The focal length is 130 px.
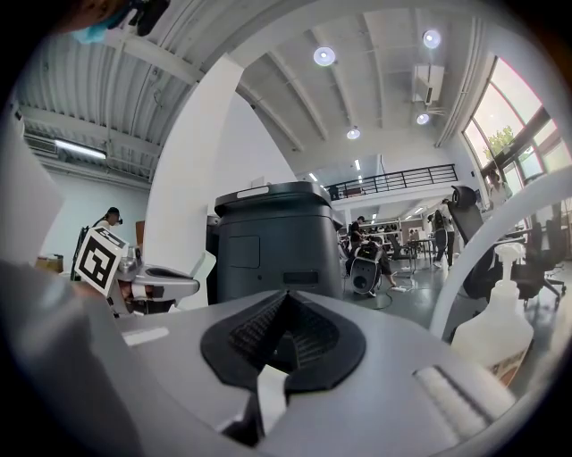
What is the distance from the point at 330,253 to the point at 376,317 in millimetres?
416

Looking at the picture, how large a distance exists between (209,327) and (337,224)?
551 millimetres

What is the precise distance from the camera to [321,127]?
15.035 ft

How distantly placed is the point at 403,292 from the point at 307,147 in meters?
6.276

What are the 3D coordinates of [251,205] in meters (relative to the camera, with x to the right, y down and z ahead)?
(-0.143, -0.072, 0.506)

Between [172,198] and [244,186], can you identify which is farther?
[244,186]

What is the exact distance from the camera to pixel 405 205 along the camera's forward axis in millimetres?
4234

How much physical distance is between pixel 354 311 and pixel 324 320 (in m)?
0.019

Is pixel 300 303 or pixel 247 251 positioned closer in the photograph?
pixel 300 303

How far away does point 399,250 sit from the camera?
2.516 metres

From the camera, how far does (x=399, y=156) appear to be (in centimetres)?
404.7

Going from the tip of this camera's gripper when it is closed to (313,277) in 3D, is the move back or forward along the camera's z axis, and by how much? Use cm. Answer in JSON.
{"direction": "forward", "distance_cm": 32.0}

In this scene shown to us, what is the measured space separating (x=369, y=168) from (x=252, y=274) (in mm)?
6536

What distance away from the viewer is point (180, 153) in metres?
0.432

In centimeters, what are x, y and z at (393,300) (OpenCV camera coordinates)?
(151.1, 109.8, 149.6)

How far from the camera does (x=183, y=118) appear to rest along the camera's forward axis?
42.4 cm

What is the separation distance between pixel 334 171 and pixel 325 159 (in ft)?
2.310

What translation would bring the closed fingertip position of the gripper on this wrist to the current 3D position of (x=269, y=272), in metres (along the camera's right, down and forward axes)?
(-0.061, 0.118, 0.350)

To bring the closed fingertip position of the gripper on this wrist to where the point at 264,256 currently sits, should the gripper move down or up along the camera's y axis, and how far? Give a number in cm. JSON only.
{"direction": "down", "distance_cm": 6.4}

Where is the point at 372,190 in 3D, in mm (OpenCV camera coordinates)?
(3449, -1397, 4966)

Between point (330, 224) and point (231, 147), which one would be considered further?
point (231, 147)

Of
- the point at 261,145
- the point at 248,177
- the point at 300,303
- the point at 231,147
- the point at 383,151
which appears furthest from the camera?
the point at 383,151

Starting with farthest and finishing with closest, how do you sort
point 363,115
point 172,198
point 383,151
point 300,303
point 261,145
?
point 383,151, point 363,115, point 261,145, point 172,198, point 300,303

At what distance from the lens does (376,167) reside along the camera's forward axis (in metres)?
5.031

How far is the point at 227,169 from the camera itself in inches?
62.52

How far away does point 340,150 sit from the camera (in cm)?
514.1

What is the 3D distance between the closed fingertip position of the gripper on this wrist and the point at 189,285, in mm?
167
